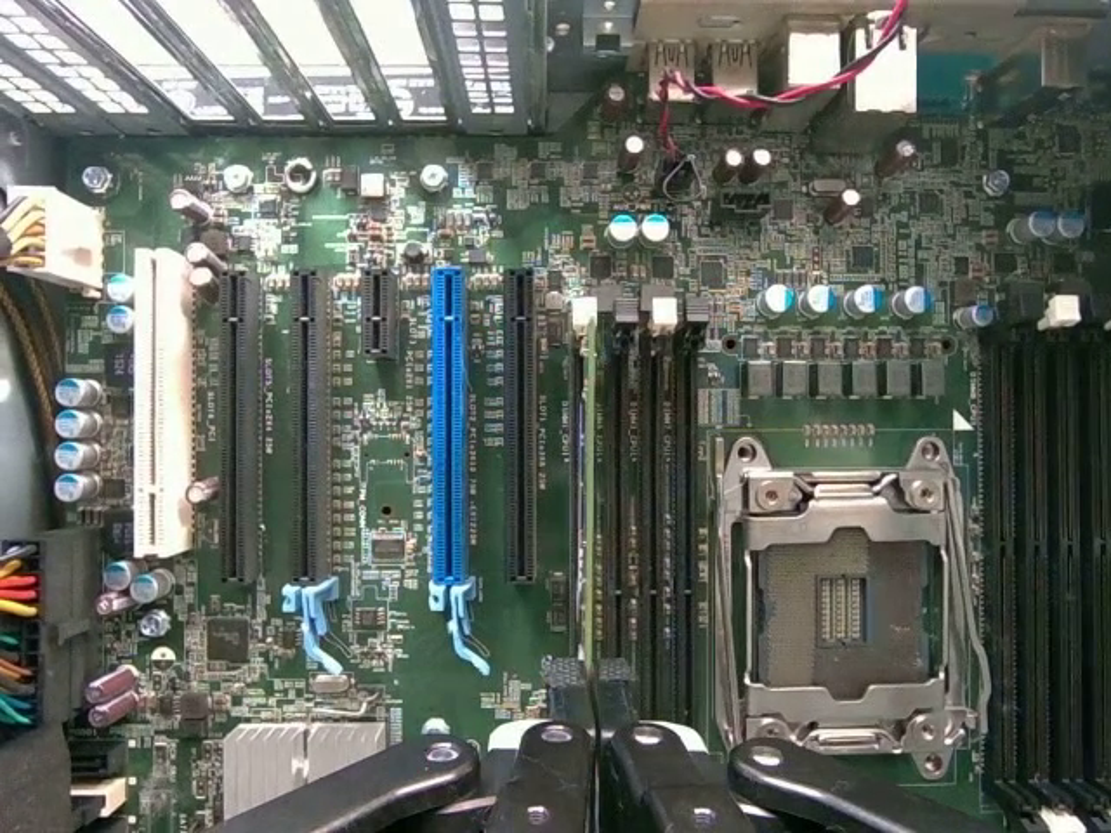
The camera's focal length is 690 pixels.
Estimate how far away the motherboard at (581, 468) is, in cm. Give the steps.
Real span ≈ 30.4 cm
Edge pixels: (63, 473), (1083, 465)
Span in the image = √((1083 − 63)² + (473 − 465)²) = 1020 px
Distance = focal length × real span / span in the image = 690 × 30.4 / 1020 = 20.6 cm
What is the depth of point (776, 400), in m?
0.207
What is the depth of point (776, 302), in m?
0.200
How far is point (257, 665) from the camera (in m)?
0.202
